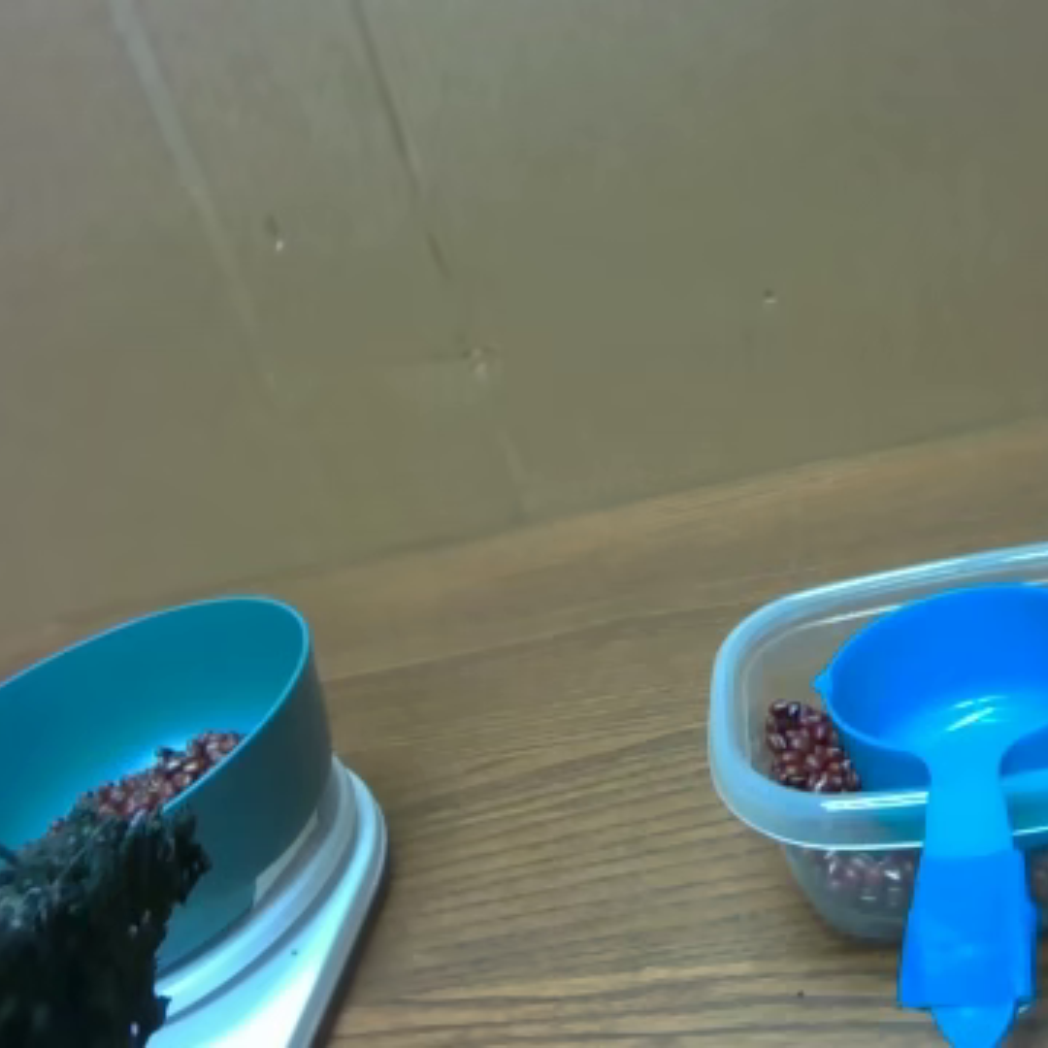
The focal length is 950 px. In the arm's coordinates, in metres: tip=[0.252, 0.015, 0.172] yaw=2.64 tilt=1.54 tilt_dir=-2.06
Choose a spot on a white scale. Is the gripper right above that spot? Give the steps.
White scale: pixel (248, 991)
Going straight down, the gripper lands: below the picture
Offset right in the picture ≈ -0.176 m
Offset up in the picture ≈ 0.136 m
Picture right, in the arm's axes = (cos(yaw), sin(yaw)) = (cos(2.64), sin(2.64)) = (-0.877, 0.481)
Picture up, in the arm's axes = (-sin(yaw), cos(yaw)) = (-0.481, -0.877)
Move = offset right × picture right + offset up × picture up = -0.176 × (-0.877, 0.481) + 0.136 × (-0.481, -0.877) = (0.089, -0.204) m
Goal = tip + move = (0.252, 0.015) + (0.089, -0.204) = (0.341, -0.189) m
Length of the move = √(0.089² + (-0.204)²) = 0.223 m
Lined up (within 0.02 m)? 0.223 ≥ 0.02, so no
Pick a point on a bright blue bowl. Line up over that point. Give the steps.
Bright blue bowl: pixel (202, 668)
Going straight down, the gripper lands: below the picture
Offset right in the picture ≈ -0.227 m
Offset up in the picture ≈ 0.264 m
Picture right, in the arm's axes = (cos(yaw), sin(yaw)) = (cos(2.64), sin(2.64)) = (-0.877, 0.481)
Picture up, in the arm's axes = (-sin(yaw), cos(yaw)) = (-0.481, -0.877)
Move = offset right × picture right + offset up × picture up = -0.227 × (-0.877, 0.481) + 0.264 × (-0.481, -0.877) = (0.072, -0.341) m
Goal = tip + move = (0.252, 0.015) + (0.072, -0.341) = (0.324, -0.326) m
Length of the move = √(0.072² + (-0.341)²) = 0.349 m
Lined up before the move (within 0.02 m)? 0.349 ≥ 0.02, so no
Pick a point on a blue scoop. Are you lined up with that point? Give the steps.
Blue scoop: pixel (967, 688)
Going straight down, the gripper lands: below the picture
Offset right in the picture ≈ 0.077 m
Offset up in the picture ≈ 0.197 m
Picture right, in the arm's axes = (cos(yaw), sin(yaw)) = (cos(2.64), sin(2.64)) = (-0.877, 0.481)
Picture up, in the arm's axes = (-sin(yaw), cos(yaw)) = (-0.481, -0.877)
Move = offset right × picture right + offset up × picture up = 0.077 × (-0.877, 0.481) + 0.197 × (-0.481, -0.877) = (-0.162, -0.136) m
Goal = tip + move = (0.252, 0.015) + (-0.162, -0.136) = (0.090, -0.121) m
Length of the move = √((-0.162)² + (-0.136)²) = 0.212 m
Lined up (within 0.02 m)? 0.212 ≥ 0.02, so no
